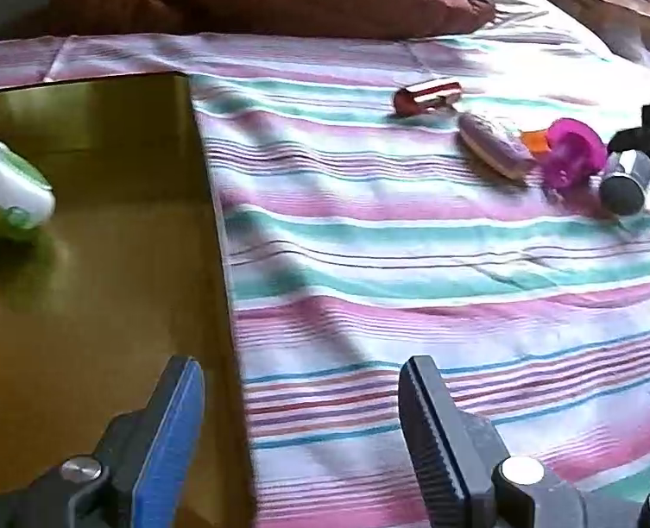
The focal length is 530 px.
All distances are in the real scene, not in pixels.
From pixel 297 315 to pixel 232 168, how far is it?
0.120 m

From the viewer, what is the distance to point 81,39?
457 millimetres

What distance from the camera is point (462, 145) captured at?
40.6cm

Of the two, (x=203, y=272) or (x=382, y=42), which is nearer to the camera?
(x=203, y=272)

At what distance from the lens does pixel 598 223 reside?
36.1 centimetres

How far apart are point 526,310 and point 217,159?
0.684 feet

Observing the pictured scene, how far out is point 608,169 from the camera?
14.71 inches

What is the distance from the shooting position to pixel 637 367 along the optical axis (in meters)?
0.263

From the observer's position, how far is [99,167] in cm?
31.2

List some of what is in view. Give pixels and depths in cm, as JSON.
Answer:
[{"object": "shiny golden rectangular tray", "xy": [53, 383], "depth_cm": 20.8}, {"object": "striped sheet", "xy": [441, 278], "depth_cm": 29.1}]

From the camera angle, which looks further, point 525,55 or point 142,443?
point 525,55

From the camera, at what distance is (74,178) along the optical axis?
303 millimetres

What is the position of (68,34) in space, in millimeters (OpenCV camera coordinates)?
(-267, -236, 471)

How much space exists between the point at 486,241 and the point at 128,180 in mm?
225

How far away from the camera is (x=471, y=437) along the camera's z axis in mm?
88

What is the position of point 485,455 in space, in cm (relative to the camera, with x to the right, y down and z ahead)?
(2.7, 3.2, 8.3)

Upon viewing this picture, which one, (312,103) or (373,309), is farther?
(312,103)

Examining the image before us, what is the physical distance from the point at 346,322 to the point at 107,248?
13.2 centimetres
